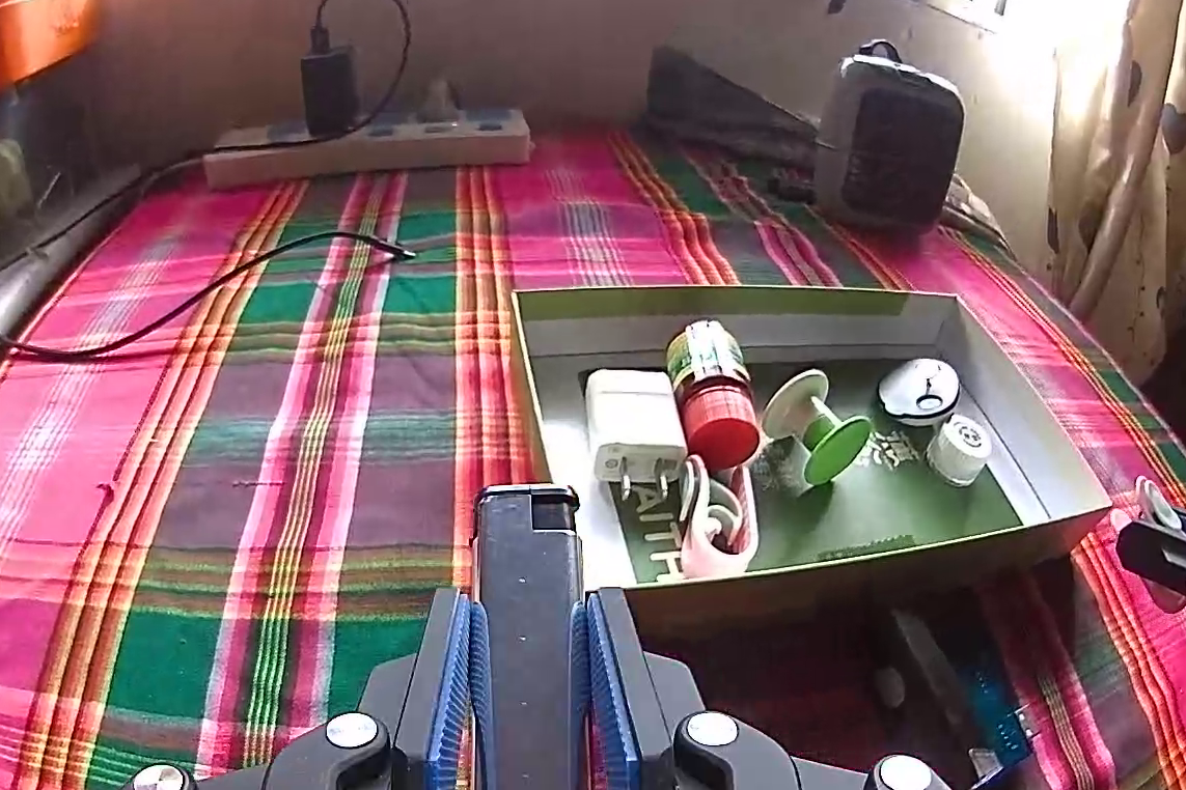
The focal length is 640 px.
Q: Seen from in front of a backlit sign showing this photo, does the power strip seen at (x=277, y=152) appear to the right or left of the white charger?
A: left
Q: Quick one: tapping the power strip to move it farther from the white charger. left or right side, as seen in the image?
A: right
Q: First claim: the power strip is nearer the camera than the white charger. Second claim: the white charger is nearer the camera than the power strip. Which is true, the second claim or the first claim?
A: the second claim
Q: Stretching a string straight from the camera to each, which of the white charger or the power strip needs less string?
A: the white charger
